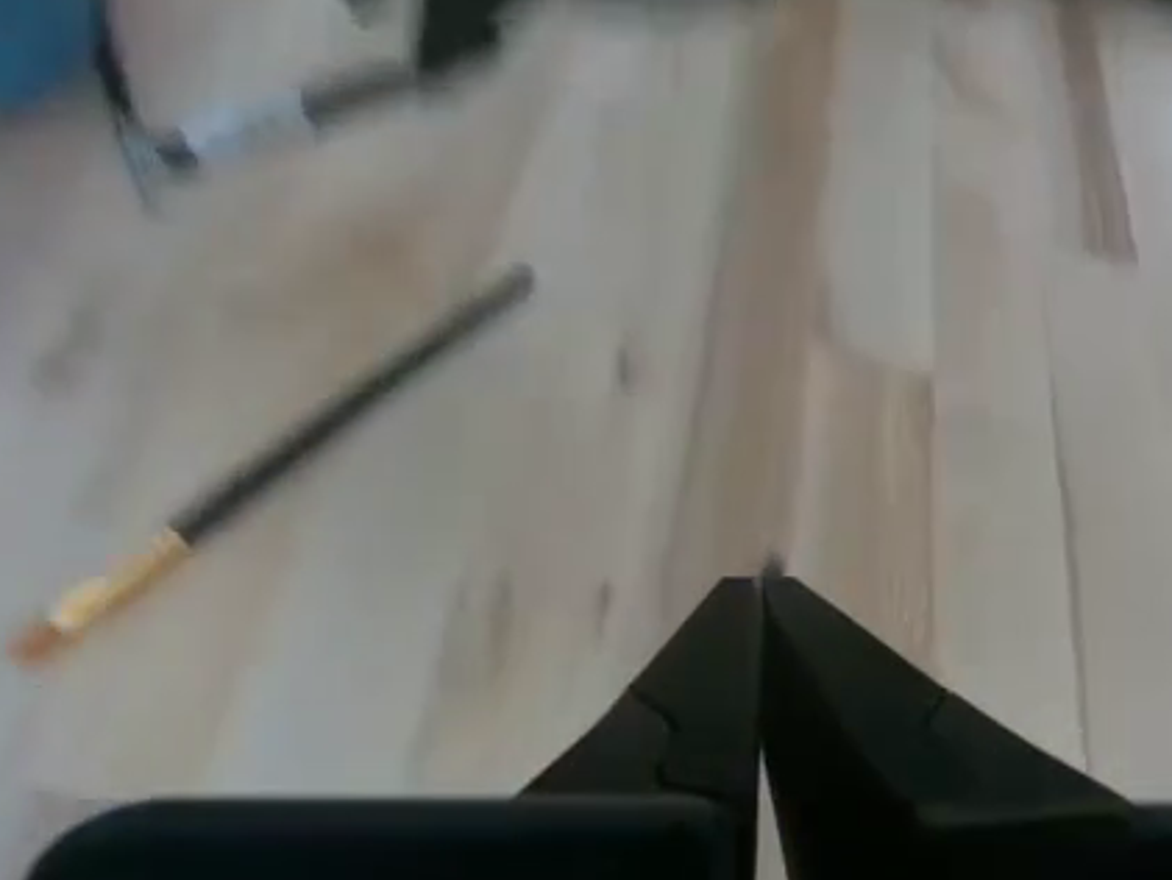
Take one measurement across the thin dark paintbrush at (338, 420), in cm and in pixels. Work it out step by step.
Physical size ≈ 17.3 cm
Endpoints: (18, 655), (532, 279)
Size in pixels = √((532 - 18)² + (655 - 279)²) = 637 px
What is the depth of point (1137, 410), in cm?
31.9
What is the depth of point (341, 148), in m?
0.312
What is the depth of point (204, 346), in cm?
26.2
